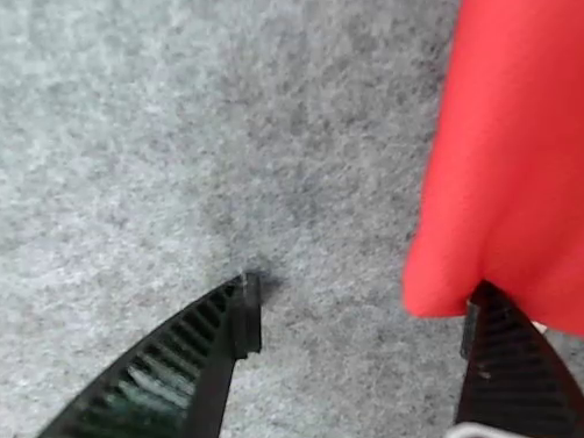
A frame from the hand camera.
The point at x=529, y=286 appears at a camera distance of 4.6 inches.
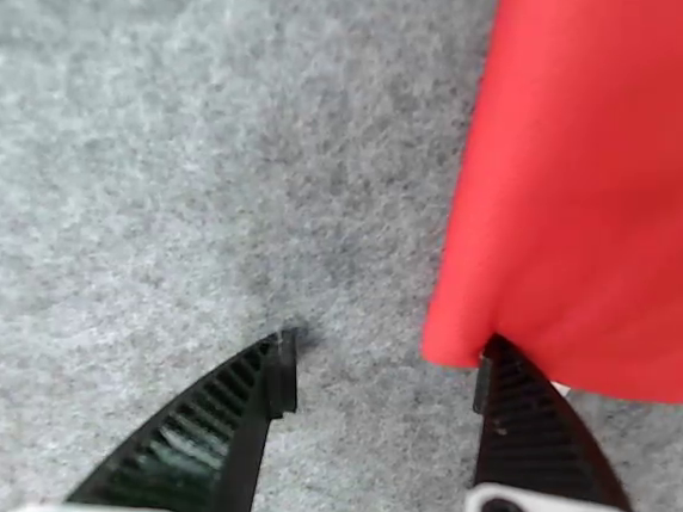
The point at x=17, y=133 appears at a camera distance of 4.0 inches.
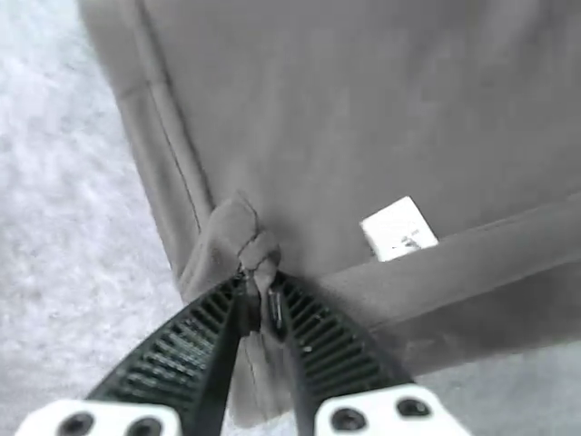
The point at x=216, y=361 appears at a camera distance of 3.6 inches.
